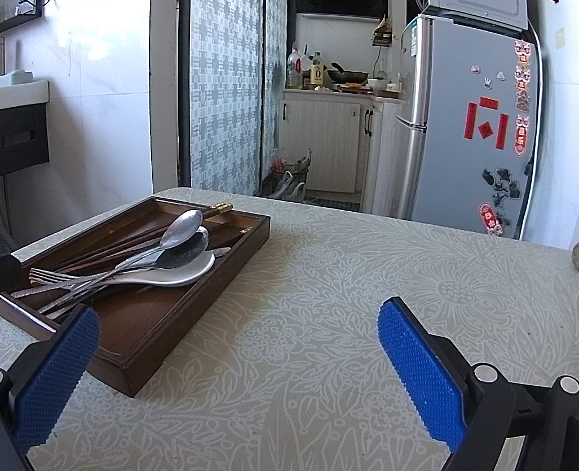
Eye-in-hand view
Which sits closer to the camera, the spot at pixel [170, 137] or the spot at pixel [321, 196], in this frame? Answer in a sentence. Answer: Of the spot at pixel [170, 137] and the spot at pixel [321, 196], the lower depth value goes to the spot at pixel [170, 137].
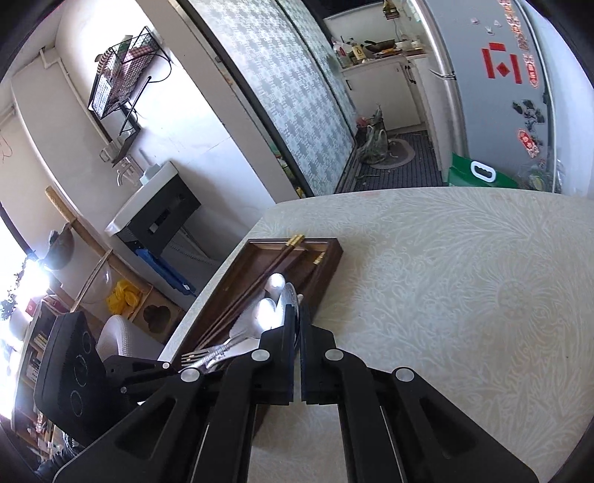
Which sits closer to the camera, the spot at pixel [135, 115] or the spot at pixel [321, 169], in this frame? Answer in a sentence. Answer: Of the spot at pixel [135, 115] and the spot at pixel [321, 169], the lower depth value goes to the spot at pixel [135, 115].
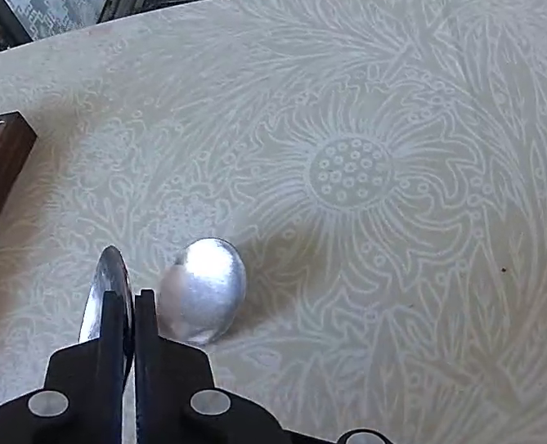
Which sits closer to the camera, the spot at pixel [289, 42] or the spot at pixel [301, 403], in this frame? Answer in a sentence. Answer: Of the spot at pixel [289, 42] and the spot at pixel [301, 403], the lower depth value goes to the spot at pixel [301, 403].
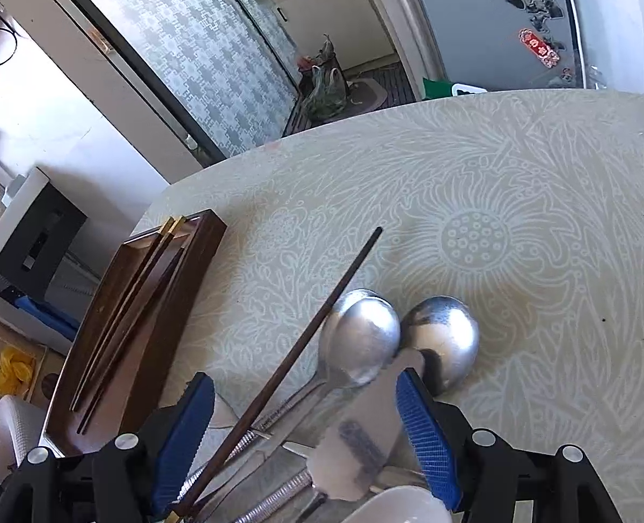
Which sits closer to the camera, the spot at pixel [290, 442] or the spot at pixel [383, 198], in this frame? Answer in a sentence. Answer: Of the spot at pixel [290, 442] and the spot at pixel [383, 198], the lower depth value goes to the spot at pixel [290, 442].
